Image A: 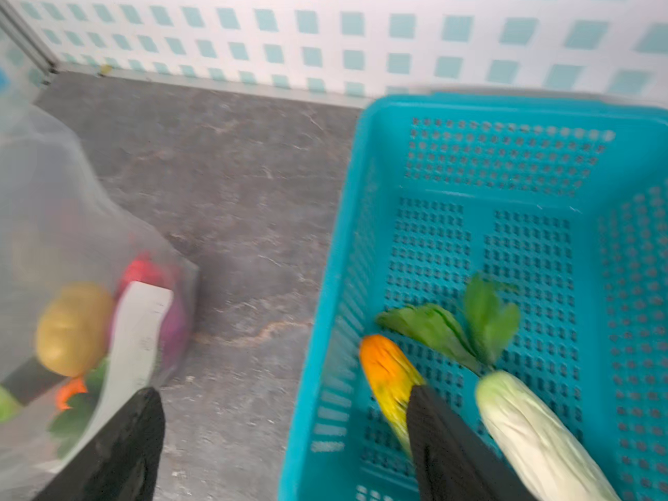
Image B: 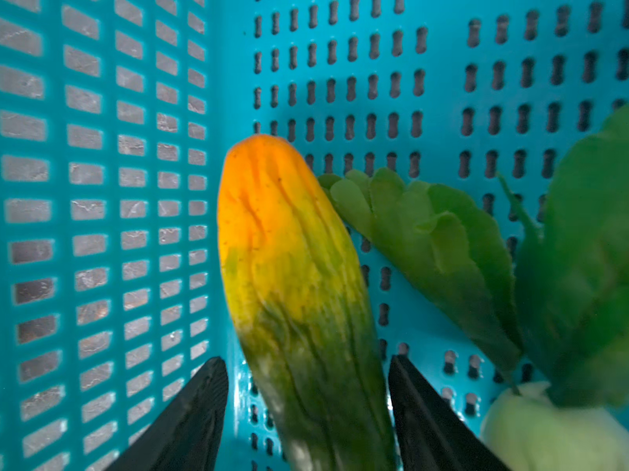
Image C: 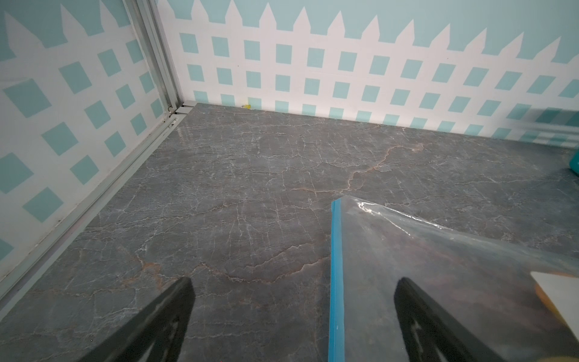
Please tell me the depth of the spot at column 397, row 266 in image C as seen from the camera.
It's roughly 210 mm from the lens.

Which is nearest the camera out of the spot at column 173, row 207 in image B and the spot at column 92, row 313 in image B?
The spot at column 92, row 313 in image B sits closer.

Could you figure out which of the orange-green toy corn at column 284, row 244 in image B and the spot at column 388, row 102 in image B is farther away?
The spot at column 388, row 102 in image B, by depth.

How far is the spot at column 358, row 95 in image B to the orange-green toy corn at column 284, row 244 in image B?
Best guess: 72 mm.

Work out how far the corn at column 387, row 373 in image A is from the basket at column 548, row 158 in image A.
Around 246 mm.

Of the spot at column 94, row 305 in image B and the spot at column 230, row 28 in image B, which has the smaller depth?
The nearer one is the spot at column 94, row 305 in image B.

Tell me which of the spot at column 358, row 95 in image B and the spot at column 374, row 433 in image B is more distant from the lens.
I think the spot at column 358, row 95 in image B.

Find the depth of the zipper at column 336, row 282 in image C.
Maybe 185 mm.

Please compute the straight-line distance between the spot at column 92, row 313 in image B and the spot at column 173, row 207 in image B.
About 44 mm apart.

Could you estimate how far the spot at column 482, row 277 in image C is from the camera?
I'd say 208 mm.

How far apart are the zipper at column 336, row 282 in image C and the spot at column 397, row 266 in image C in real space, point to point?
Roughly 73 mm.

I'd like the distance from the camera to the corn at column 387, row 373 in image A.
Depth: 314 mm.

